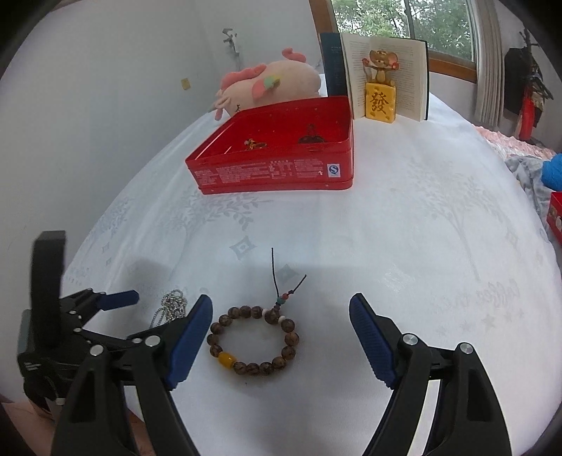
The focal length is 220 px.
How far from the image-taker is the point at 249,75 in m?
0.45

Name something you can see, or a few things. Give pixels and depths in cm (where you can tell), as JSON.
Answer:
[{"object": "table", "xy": [404, 239], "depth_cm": 19.8}, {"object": "red tin", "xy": [274, 168], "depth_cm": 27.1}, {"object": "bead bracelet", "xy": [255, 342]}]

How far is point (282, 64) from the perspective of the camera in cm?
43.3

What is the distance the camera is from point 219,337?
0.18 m

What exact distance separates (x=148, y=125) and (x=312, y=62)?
140.4cm

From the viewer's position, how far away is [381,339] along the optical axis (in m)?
0.07

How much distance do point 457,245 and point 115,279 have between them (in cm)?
47.4

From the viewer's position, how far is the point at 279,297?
18.3cm

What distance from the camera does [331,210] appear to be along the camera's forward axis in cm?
24.8

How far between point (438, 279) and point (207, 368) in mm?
227

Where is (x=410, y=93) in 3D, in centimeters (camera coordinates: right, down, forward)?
(29.9, -33.6, 34.2)

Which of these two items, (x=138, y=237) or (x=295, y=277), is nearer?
(x=295, y=277)

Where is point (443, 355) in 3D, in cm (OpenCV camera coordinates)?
(6.9, 4.9, 6.2)

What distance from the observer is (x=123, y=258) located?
302mm

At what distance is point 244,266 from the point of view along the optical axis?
8.92 inches

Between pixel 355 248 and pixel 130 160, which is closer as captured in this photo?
pixel 355 248

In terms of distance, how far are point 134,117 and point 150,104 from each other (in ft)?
0.53

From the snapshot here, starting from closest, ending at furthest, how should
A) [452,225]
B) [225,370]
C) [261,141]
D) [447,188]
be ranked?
[225,370] < [452,225] < [447,188] < [261,141]
